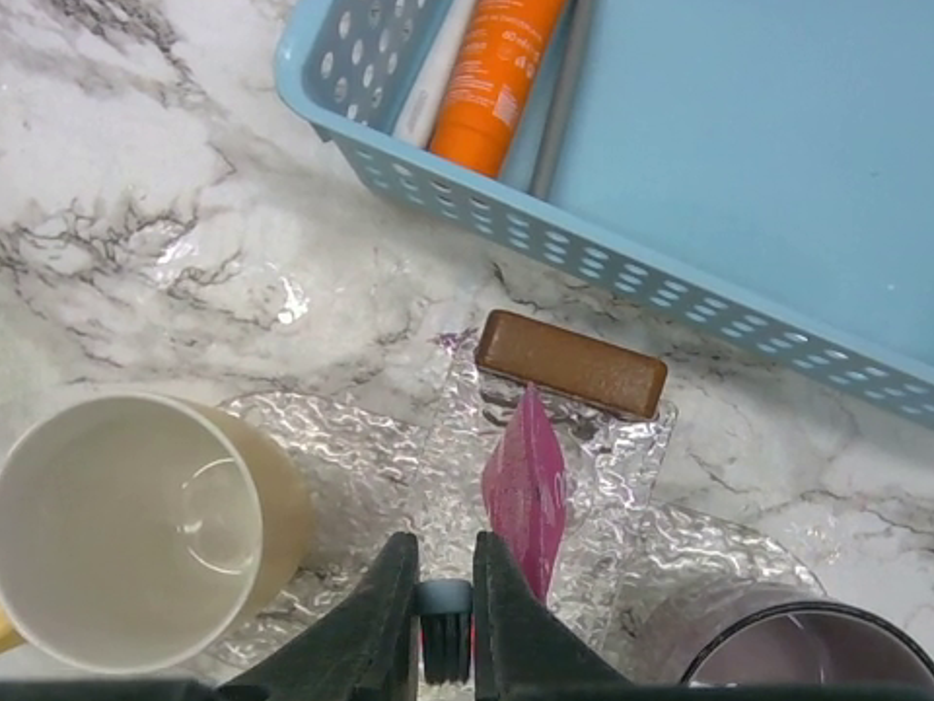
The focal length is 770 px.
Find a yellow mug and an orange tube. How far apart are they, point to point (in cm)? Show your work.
Yellow mug: pixel (148, 518), depth ~ 29.1 cm
Orange tube: pixel (514, 16), depth ~ 29.1 cm
Offset in the image plane ~ 23.9 cm
Depth offset = 29.1 - 29.1 = 0.0 cm
Straight-line distance = sqrt(offset in the image plane**2 + depth offset**2) = sqrt(23.9**2 + 0.0**2) = 23.9 cm
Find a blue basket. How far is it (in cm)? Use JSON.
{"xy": [843, 176], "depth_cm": 31.2}
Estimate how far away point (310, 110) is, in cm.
23.7
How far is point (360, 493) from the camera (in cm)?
31.7
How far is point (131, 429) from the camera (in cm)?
24.2
